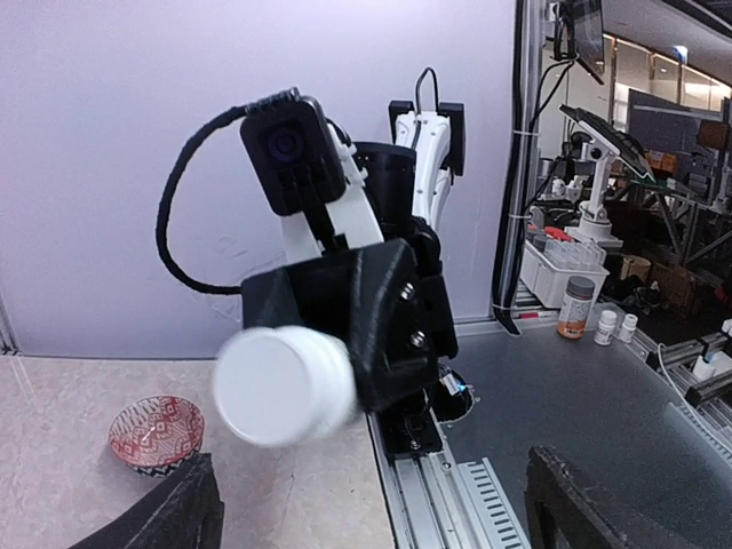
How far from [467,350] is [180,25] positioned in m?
0.69

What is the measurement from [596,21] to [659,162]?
3409mm

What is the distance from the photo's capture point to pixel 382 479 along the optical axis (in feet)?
1.37

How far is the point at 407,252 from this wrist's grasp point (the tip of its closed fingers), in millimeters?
97

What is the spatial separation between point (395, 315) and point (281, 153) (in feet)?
0.27

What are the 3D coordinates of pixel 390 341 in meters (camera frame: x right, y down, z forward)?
(0.010, 0.027, 0.167)

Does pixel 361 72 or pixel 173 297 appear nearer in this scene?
pixel 361 72

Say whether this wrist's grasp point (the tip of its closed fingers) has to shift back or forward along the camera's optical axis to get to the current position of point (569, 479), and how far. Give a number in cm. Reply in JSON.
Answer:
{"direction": "back", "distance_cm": 2.2}

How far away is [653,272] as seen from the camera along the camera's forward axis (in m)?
2.74

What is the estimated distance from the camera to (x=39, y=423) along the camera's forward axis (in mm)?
422

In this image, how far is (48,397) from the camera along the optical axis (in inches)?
18.72

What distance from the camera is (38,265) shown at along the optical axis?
58.3 cm

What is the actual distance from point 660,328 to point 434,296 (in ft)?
9.51

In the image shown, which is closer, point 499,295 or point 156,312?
point 156,312

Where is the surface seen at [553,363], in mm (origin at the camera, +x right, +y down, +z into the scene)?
(309, 146, 616)

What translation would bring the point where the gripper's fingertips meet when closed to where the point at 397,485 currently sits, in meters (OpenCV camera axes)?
(0.032, 0.183, 0.315)

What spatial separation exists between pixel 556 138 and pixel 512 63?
0.503 ft

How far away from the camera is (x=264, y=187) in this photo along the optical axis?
6.73 inches

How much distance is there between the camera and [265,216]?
62.6 cm

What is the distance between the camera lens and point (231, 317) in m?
0.68

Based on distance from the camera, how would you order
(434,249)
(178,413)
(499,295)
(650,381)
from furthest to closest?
1. (499,295)
2. (650,381)
3. (178,413)
4. (434,249)

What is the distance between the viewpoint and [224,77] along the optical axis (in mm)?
529

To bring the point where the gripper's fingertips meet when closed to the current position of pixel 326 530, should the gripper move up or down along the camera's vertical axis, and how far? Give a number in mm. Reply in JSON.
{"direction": "down", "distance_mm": 205}

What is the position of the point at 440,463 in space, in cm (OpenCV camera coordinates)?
(8.6, 21.9, 43.2)

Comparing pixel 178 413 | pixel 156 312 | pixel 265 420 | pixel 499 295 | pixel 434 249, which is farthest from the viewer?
pixel 499 295

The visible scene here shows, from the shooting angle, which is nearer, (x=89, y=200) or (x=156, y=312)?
(x=89, y=200)

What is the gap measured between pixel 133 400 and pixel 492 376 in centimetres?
54.0
